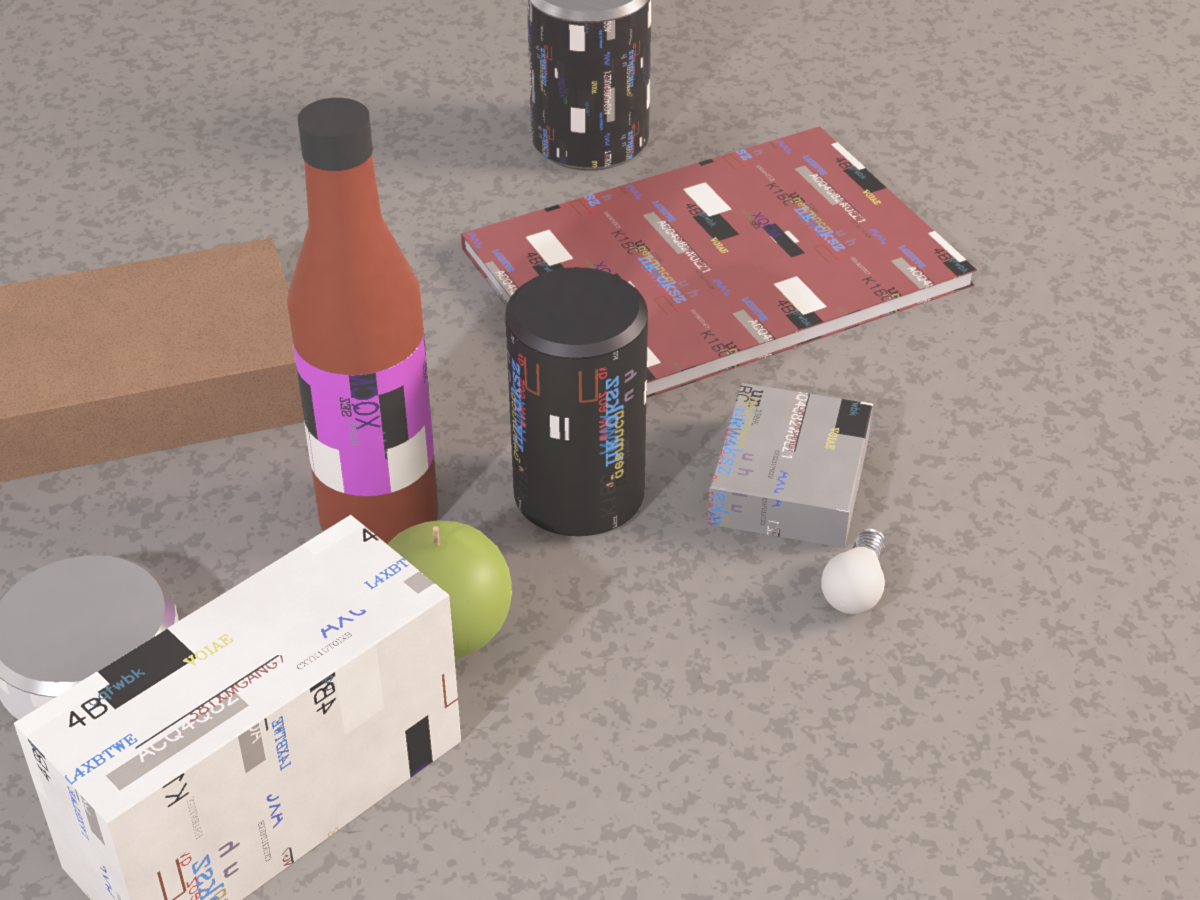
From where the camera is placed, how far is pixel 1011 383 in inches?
39.94

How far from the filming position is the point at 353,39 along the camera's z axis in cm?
128.1

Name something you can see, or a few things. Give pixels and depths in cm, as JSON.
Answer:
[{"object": "bulb", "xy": [856, 575], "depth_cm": 87.2}]

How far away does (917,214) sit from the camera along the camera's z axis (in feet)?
3.705

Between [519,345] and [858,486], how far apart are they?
0.205 m

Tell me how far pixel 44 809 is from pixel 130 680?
0.070m

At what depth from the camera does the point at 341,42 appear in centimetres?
127.8

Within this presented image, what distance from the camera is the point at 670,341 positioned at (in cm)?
102.3

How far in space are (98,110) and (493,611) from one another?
54.7 cm

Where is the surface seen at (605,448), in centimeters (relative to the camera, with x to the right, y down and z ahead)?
(0.3, -0.1, 88.8)

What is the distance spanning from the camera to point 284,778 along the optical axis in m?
0.753

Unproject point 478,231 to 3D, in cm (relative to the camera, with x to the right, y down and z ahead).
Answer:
(-7.1, -12.7, 109.8)

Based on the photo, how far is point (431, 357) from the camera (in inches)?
40.62

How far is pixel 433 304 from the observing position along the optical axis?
106.6 centimetres

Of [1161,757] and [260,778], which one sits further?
[1161,757]

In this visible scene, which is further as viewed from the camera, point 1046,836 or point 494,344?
point 494,344

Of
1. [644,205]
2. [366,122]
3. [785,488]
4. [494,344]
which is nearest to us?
[366,122]

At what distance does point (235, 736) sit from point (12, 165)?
0.582 m
